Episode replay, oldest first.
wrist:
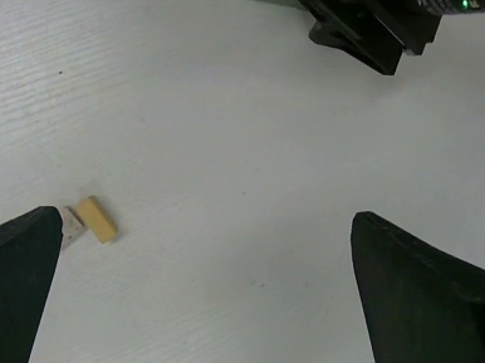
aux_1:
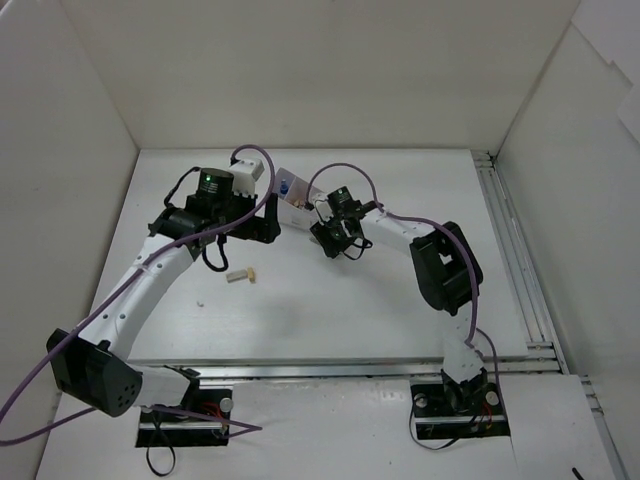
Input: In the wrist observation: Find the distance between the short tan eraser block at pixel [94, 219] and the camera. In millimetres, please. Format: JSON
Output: {"result_mm": 337}
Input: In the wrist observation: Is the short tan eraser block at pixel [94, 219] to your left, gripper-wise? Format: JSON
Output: {"result": true}
